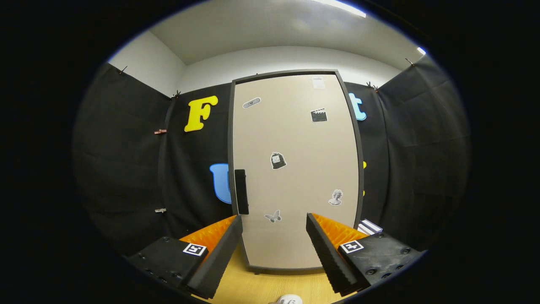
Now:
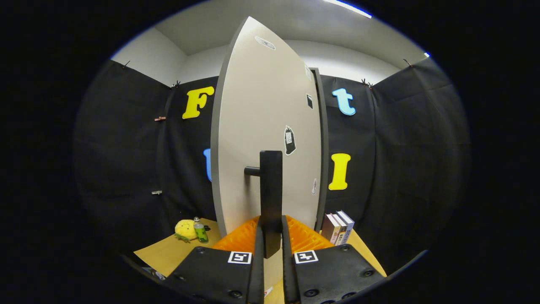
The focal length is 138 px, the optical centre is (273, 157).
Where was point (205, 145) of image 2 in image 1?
[210, 160]
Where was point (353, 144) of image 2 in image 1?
[367, 150]
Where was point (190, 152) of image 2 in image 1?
[194, 168]
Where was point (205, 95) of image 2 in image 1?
[209, 105]
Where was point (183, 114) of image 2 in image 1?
[185, 127]
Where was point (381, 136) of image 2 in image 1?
[389, 139]
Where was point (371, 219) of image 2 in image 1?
[385, 223]
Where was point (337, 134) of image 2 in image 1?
hidden
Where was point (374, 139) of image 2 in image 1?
[383, 143]
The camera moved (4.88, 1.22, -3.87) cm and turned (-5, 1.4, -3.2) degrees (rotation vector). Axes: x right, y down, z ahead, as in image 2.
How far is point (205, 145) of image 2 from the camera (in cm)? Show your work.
Match in image 1: (210, 160)
Lens distortion: too large to triangulate
Depth ≈ 84.6 cm
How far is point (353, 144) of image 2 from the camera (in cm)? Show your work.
Match in image 1: (367, 150)
Lens distortion: too large to triangulate
Depth ≈ 89.0 cm
